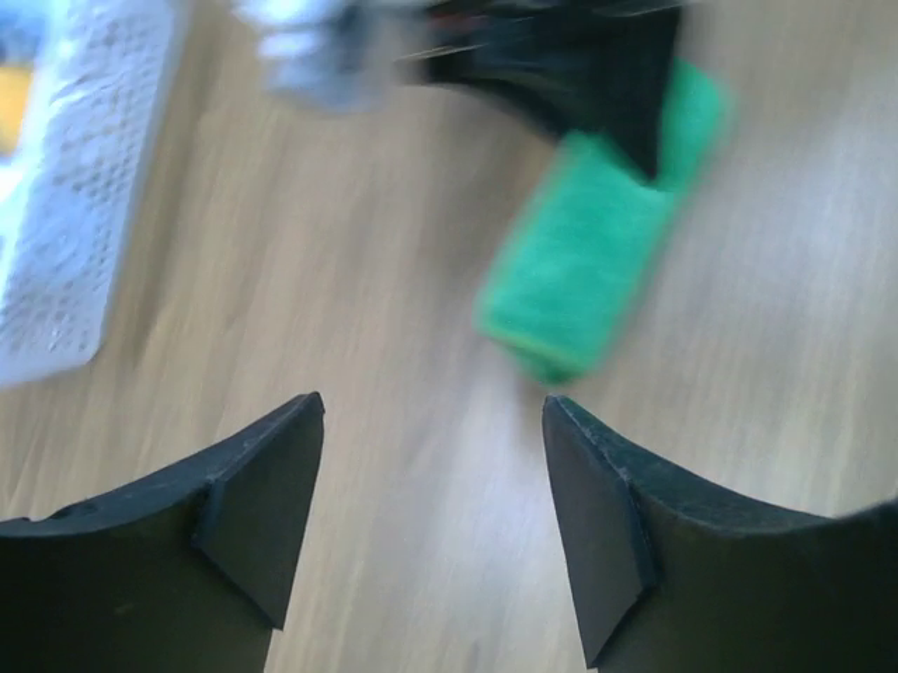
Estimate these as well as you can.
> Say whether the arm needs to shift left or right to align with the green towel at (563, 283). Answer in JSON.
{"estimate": "right"}
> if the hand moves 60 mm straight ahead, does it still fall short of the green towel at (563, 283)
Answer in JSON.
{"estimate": true}
